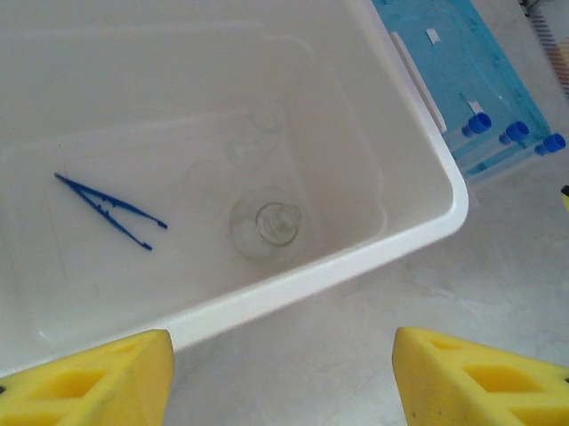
Horizontal alignment with the dark-blue tweezers seen at <82, 190> requires moving which way, left or right?
Options: right | left
=> left
how far ahead along the gripper direction is the dark-blue tweezers seen at <82, 190>
Options: 22.9 cm | 10.9 cm | 48.2 cm
=> 22.9 cm
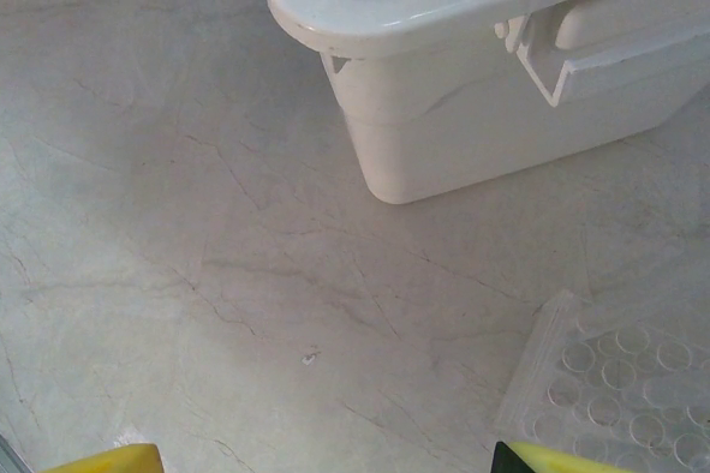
Horizontal alignment with the white tub seen at <452, 107> requires moving which way, left or right?
Options: right | left
=> right
how far ahead along the gripper direction is the lid seen at <351, 29>
Options: 7.7 cm | 16.3 cm | 34.1 cm
=> 7.7 cm
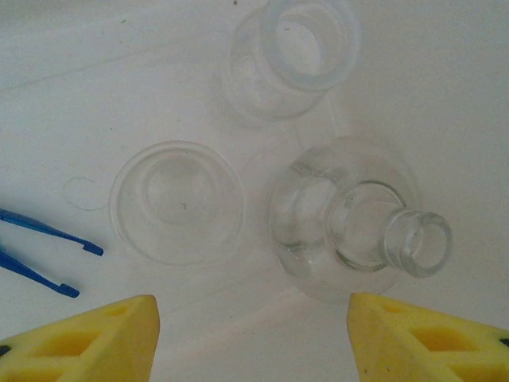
Horizontal alignment with the blue tweezers seen at <13, 218> requires moving which way, left or right?
Options: right | left
=> left
how far ahead along the gripper direction is the blue tweezers seen at <13, 218>
Options: 3.2 cm | 6.2 cm
=> 6.2 cm
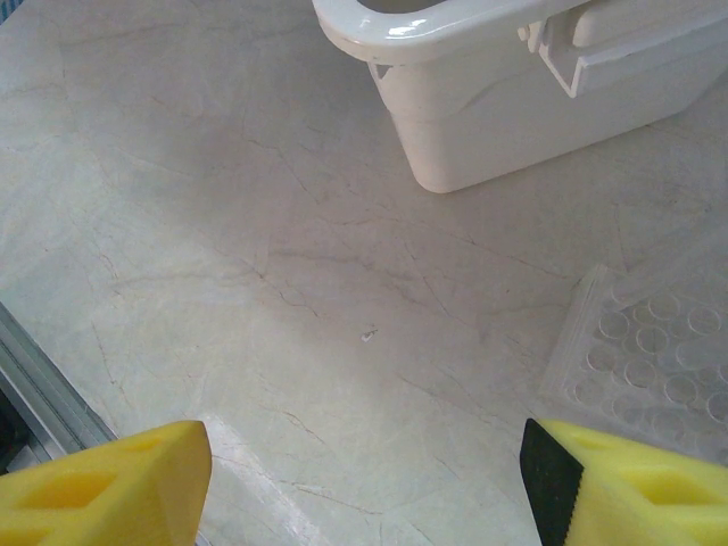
Horizontal alignment with the white tub seen at <481, 107> requires moving which way, left or right?
Options: left | right
=> right
how far ahead along the gripper direction is the white tub seen at <481, 107>
Options: 9.9 cm | 15.1 cm
=> 15.1 cm
